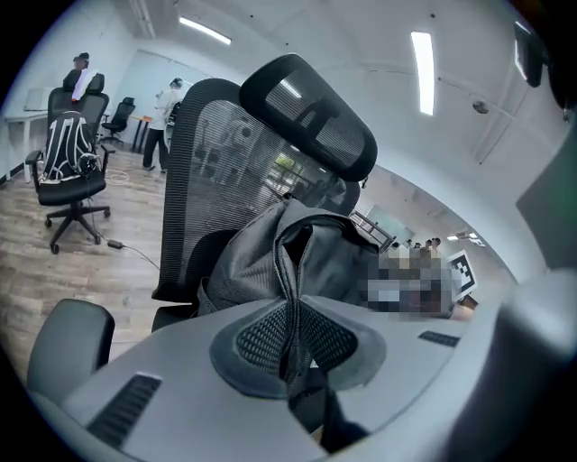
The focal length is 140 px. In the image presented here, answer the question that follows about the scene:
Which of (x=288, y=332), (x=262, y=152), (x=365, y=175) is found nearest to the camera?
(x=288, y=332)

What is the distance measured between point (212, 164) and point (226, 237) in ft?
0.511

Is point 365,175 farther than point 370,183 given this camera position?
No

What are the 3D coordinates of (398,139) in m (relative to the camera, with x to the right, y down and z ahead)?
(2.359, -1.982, 2.155)

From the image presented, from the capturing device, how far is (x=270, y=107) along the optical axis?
0.683 feet

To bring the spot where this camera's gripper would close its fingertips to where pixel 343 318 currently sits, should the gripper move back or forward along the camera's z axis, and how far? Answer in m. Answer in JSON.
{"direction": "back", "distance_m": 0.042}

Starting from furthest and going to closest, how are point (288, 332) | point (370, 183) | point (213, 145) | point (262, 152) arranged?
point (370, 183) → point (262, 152) → point (213, 145) → point (288, 332)

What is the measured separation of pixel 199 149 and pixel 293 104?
0.675 ft

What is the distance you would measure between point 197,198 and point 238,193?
0.081m

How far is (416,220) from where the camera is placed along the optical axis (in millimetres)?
3494

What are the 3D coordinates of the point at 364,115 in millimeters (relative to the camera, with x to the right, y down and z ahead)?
(1862, -2897, 2544)

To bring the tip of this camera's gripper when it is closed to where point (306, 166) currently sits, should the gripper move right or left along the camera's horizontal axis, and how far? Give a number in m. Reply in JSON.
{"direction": "right", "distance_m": 0.032}

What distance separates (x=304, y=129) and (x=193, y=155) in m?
0.240

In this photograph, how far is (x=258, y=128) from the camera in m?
0.236

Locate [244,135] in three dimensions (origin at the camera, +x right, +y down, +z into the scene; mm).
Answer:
(-90, -188, 230)

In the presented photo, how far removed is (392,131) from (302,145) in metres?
3.579

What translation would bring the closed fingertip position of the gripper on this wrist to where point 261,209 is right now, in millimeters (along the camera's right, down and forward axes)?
(-74, -102, 201)

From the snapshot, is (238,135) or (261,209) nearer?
(238,135)

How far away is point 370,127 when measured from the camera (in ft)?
8.279

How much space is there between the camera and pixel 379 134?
243.3 cm

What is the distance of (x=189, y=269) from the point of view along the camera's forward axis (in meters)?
0.261

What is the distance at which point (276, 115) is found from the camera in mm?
226

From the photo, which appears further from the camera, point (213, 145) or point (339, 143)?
point (339, 143)

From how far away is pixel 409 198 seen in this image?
11.057 ft

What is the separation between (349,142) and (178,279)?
538 mm

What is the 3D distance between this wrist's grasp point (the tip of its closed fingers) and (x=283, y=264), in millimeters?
29

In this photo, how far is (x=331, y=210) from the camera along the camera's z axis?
41.4 cm
